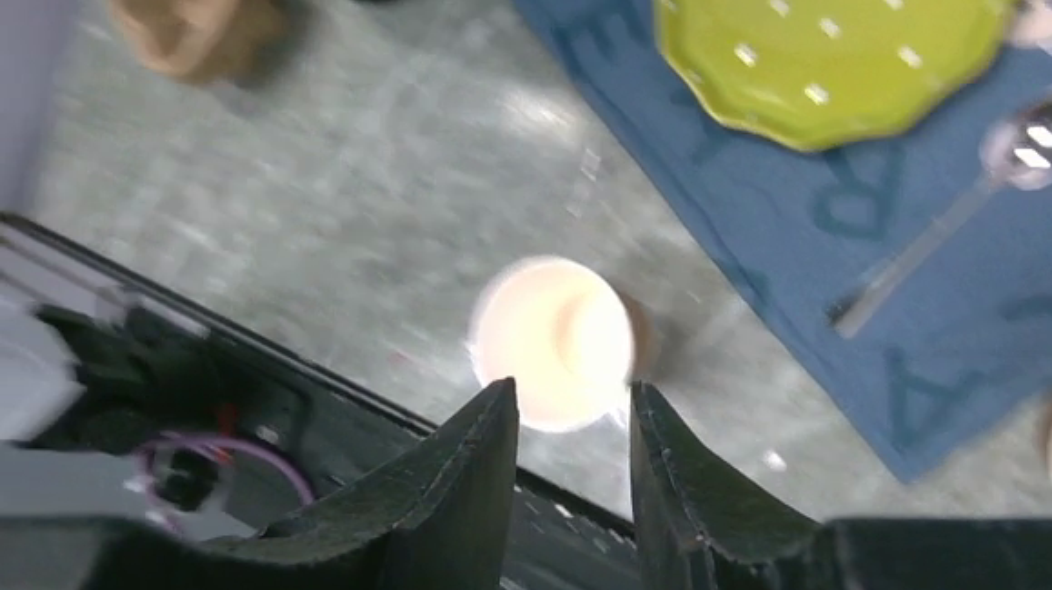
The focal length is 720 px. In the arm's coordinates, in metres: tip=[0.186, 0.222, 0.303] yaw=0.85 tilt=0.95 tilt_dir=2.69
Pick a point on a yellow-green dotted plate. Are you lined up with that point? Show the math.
Yellow-green dotted plate: pixel (825, 8)
Where the gripper would land, going straight down: (767, 355)
Error right in the image ≈ 0.035 m
Error up in the image ≈ 0.198 m
Image right, in the arm's axes = (cos(yaw), sin(yaw)) = (cos(0.85), sin(0.85)) = (0.660, 0.751)
Image up, in the arm's axes = (-sin(yaw), cos(yaw)) = (-0.751, 0.660)
Move = error right × image right + error up × image up = 0.035 × (0.660, 0.751) + 0.198 × (-0.751, 0.660) = (-0.126, 0.157) m
Goal = tip + move = (0.186, 0.222) + (-0.126, 0.157) = (0.060, 0.379) m
Distance to move = √((-0.126)² + 0.157²) = 0.201 m
Lined up (within 0.02 m)? 0.201 ≥ 0.02, so no
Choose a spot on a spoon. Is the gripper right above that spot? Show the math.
Spoon: pixel (1036, 144)
Where the gripper would land, going straight down: (767, 355)
Error right in the image ≈ 0.139 m
Error up in the image ≈ 0.110 m
Image right, in the arm's axes = (cos(yaw), sin(yaw)) = (cos(0.85), sin(0.85)) = (0.660, 0.751)
Image up, in the arm's axes = (-sin(yaw), cos(yaw)) = (-0.751, 0.660)
Move = error right × image right + error up × image up = 0.139 × (0.660, 0.751) + 0.110 × (-0.751, 0.660) = (0.009, 0.177) m
Goal = tip + move = (0.186, 0.222) + (0.009, 0.177) = (0.195, 0.399) m
Distance to move = √(0.009² + 0.177²) = 0.177 m
Lined up (within 0.02 m)? 0.177 ≥ 0.02, so no
